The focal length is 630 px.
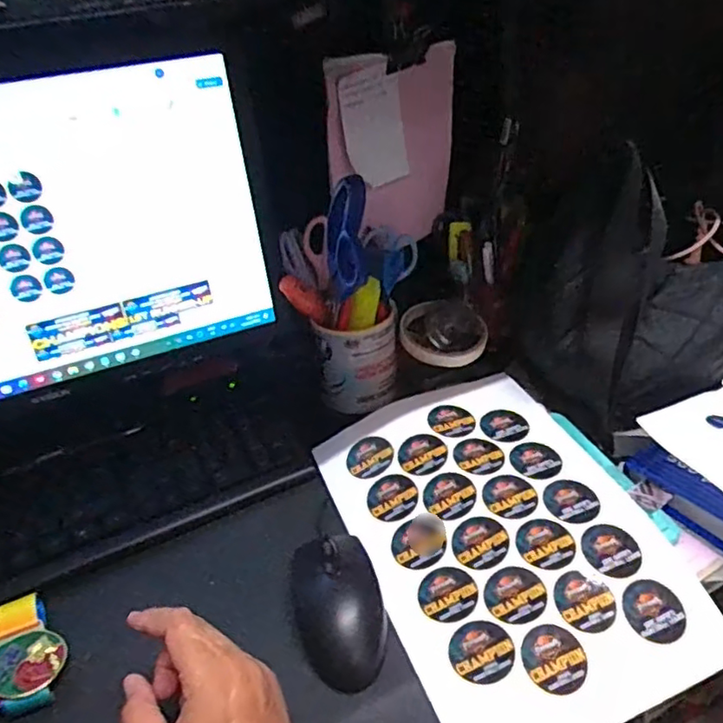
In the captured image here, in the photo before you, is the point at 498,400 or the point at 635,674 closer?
the point at 635,674

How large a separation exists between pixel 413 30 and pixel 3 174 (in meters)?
0.354

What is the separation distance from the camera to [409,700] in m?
0.389

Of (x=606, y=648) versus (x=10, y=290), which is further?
(x=10, y=290)

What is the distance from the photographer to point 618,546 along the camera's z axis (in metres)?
0.460

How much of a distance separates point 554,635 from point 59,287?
0.467m

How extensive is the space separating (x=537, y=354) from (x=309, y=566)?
0.955ft

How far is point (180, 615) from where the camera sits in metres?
0.348

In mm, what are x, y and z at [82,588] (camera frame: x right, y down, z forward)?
(-208, 170, 470)

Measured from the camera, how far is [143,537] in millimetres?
501

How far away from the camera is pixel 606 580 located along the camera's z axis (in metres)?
0.442

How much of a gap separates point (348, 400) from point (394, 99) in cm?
28.4

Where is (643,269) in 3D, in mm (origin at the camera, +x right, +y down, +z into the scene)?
(223, -73, 496)

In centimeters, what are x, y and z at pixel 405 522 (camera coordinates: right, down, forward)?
(3.5, 12.8, 50.0)

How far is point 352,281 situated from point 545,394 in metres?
0.227

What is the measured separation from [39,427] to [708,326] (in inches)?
23.03

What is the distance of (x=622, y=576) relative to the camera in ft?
1.459

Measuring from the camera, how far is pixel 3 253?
1.674 ft

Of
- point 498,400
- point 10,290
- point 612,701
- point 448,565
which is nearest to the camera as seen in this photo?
point 612,701

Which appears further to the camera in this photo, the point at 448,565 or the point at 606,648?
the point at 448,565

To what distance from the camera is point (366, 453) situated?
1.811ft

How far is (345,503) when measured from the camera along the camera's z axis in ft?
1.718

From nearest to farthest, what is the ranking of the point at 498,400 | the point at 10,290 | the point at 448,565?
the point at 448,565 → the point at 10,290 → the point at 498,400
